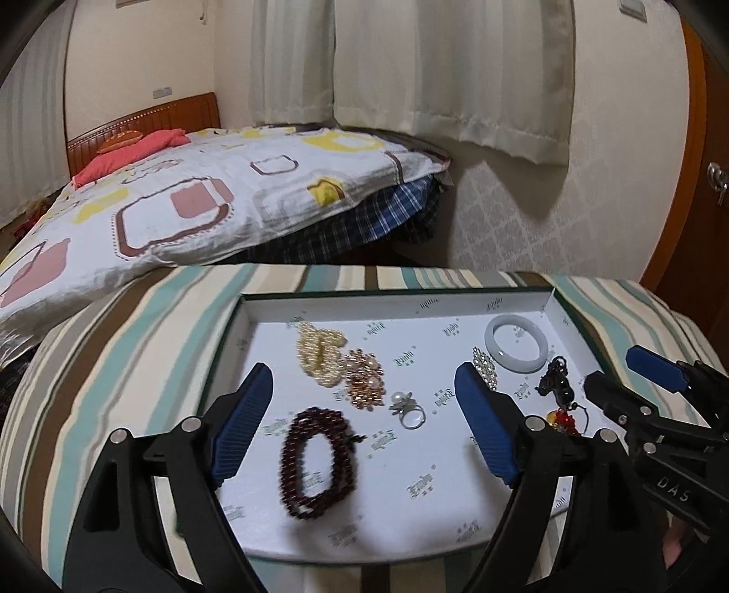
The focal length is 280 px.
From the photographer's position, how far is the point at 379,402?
19.9 centimetres

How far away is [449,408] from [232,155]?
0.843 metres

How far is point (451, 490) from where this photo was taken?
5.69 inches

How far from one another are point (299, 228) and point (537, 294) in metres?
0.457

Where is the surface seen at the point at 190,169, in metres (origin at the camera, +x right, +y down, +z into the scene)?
(-0.487, -0.348, 0.617)

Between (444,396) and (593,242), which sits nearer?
(444,396)

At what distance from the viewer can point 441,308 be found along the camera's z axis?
265 mm

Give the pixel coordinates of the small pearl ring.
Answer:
[408, 408]

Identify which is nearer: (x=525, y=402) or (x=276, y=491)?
(x=276, y=491)

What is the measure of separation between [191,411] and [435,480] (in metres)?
0.190

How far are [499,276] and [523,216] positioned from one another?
0.502 m

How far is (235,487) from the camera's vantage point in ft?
0.456

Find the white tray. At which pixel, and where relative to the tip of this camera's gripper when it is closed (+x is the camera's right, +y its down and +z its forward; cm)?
[255,329], offset (-10.4, -0.2, 12.3)

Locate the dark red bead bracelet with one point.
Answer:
[319, 463]

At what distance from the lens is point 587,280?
15.10 inches

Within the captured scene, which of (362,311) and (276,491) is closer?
(276,491)

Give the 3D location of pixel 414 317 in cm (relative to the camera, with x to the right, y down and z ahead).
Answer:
(4.8, 2.2, 26.9)

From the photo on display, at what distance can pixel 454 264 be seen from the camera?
1.006 meters

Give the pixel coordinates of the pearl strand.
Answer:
[319,351]

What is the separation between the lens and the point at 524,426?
68 millimetres

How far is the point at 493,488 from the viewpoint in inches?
5.59
